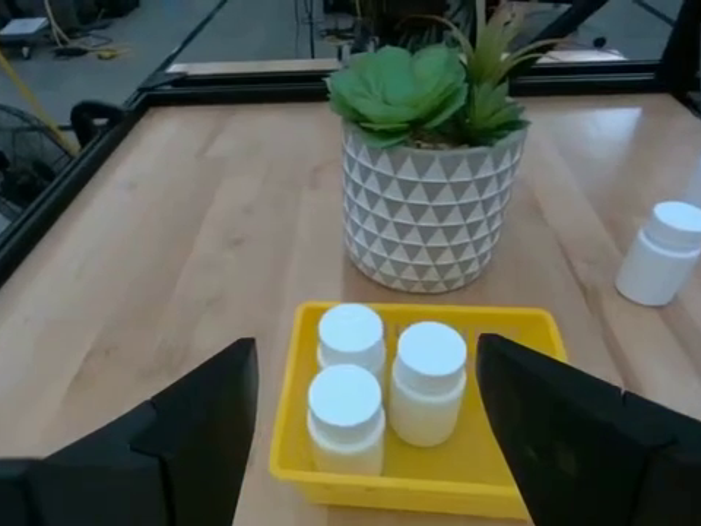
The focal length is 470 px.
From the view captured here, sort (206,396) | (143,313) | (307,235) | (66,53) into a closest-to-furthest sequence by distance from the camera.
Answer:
1. (206,396)
2. (143,313)
3. (307,235)
4. (66,53)

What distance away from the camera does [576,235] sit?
43.2 cm

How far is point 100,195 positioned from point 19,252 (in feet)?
0.35

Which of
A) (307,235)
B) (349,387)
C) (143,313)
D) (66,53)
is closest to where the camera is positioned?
(349,387)

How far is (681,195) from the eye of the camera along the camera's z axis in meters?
0.48

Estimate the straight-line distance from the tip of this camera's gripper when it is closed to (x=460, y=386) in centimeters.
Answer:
16.0

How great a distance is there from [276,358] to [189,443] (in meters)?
0.27

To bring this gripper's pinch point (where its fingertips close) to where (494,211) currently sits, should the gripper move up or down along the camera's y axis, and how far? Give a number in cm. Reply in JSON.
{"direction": "up", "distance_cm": 5.8}

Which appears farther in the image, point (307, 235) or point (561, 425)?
point (307, 235)

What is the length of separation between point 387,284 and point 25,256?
1.124 feet

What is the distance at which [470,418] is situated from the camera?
0.29 meters

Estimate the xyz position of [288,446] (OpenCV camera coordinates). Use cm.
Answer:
(-3.1, 9.1, 23.1)

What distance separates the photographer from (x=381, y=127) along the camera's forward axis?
299 millimetres

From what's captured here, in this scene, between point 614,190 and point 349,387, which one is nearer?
point 349,387

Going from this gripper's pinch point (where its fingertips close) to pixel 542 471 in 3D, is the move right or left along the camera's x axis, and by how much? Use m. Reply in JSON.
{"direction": "right", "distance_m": 0.030}

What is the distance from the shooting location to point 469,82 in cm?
33.1

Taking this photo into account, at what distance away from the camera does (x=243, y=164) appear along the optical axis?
1.789 ft

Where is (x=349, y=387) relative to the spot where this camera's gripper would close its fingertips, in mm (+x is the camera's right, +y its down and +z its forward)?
(-4, 40, 118)

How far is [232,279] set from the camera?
39.5cm

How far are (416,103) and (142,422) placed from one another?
0.27 metres

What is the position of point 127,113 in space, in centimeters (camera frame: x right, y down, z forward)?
(-30.5, -20.5, 62.8)

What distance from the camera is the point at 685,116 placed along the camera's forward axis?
60.8cm

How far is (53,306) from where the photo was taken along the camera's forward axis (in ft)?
1.23

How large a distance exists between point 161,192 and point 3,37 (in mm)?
4368

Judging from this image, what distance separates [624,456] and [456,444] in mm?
233

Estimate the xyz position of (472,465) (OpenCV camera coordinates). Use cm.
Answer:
(6.9, 11.5, 27.0)

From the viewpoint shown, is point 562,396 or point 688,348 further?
point 688,348
